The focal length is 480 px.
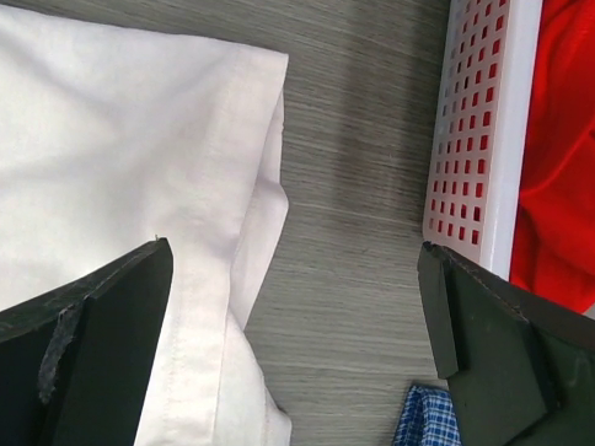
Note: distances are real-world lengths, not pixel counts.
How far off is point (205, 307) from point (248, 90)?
110 millimetres

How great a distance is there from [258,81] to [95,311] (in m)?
0.166

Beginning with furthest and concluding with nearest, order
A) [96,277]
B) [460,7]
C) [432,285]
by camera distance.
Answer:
[460,7] > [432,285] > [96,277]

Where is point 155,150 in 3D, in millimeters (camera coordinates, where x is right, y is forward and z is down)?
(-69, 235, -36)

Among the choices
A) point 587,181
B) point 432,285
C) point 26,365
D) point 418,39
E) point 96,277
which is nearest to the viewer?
point 26,365

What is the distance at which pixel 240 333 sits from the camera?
0.247m

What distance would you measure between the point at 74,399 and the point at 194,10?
0.199 meters

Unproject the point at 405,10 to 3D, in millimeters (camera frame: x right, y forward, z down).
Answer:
(62, 271, -123)

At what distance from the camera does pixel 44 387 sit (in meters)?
0.081

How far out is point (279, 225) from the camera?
0.845 ft

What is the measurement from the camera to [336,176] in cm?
27.0

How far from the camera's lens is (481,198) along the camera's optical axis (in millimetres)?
207

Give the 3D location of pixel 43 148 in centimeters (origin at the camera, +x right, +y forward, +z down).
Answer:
(-11.6, 21.9, -3.4)

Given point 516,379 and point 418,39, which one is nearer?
point 516,379

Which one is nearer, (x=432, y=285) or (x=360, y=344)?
(x=432, y=285)

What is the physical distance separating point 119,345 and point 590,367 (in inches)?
3.69

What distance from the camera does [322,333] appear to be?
27.9 centimetres

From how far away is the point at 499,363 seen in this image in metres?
0.095

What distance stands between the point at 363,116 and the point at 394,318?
0.403 ft

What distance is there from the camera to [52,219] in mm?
225

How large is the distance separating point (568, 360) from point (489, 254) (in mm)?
116

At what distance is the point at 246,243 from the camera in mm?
252

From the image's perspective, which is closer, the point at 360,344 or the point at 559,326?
the point at 559,326
